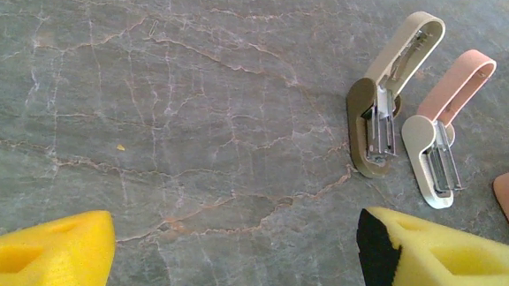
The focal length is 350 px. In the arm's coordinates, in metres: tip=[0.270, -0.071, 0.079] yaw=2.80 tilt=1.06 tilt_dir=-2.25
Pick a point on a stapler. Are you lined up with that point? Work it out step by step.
Stapler: pixel (444, 130)
Where the gripper would land if it went straight down: (152, 252)
Error right in the image ≈ 0.204 m
Error up in the image ≈ 0.092 m
Image right, in the arm's axes = (cos(yaw), sin(yaw)) = (cos(2.80), sin(2.80)) = (-0.942, 0.335)
Image up, in the arm's axes = (-sin(yaw), cos(yaw)) = (-0.335, -0.942)
Move = error right · image right + error up · image up = 0.204 · (-0.942, 0.335) + 0.092 · (-0.335, -0.942) = (-0.223, -0.018) m
New position = tip + move = (0.270, -0.071) + (-0.223, -0.018) = (0.047, -0.089) m
Length of the move = √((-0.223)² + (-0.018)²) = 0.224 m
Lined up (within 0.02 m)? 0.224 ≥ 0.02, so no
